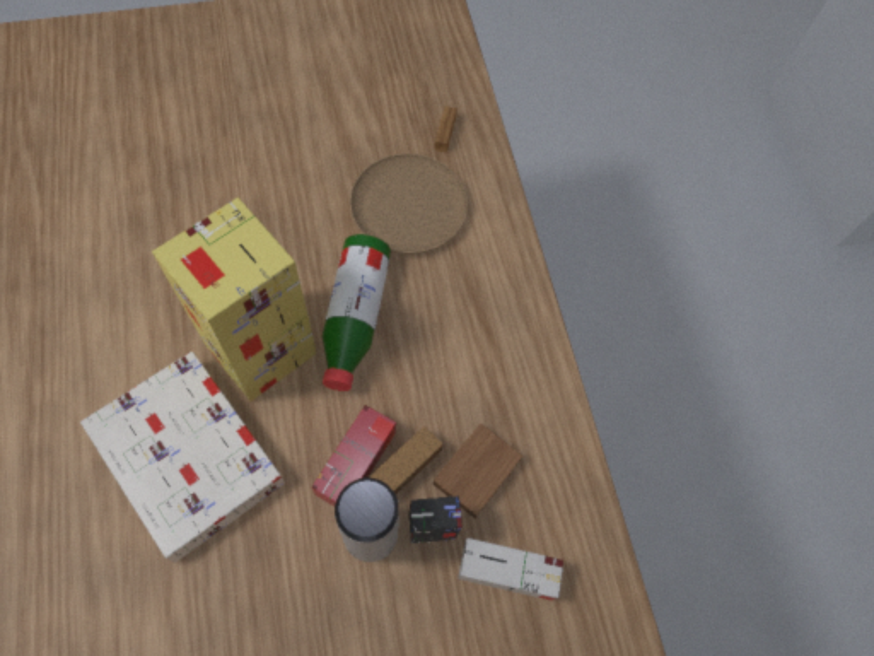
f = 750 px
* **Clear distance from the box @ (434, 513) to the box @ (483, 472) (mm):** 8
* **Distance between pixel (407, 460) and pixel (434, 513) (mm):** 81
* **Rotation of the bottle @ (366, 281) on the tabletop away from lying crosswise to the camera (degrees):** 81
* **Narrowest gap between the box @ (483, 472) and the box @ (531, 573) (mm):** 25
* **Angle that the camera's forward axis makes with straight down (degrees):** 24
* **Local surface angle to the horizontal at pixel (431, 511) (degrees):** 0
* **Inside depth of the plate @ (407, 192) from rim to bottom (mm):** 12
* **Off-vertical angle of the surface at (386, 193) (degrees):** 90
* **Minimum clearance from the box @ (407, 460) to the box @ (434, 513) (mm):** 23
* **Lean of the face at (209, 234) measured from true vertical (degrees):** 90
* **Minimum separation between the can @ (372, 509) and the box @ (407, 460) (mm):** 6
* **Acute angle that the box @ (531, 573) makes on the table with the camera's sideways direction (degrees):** 12
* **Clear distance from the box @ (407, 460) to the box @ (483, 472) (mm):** 14
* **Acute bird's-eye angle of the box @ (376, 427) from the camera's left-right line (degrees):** 60
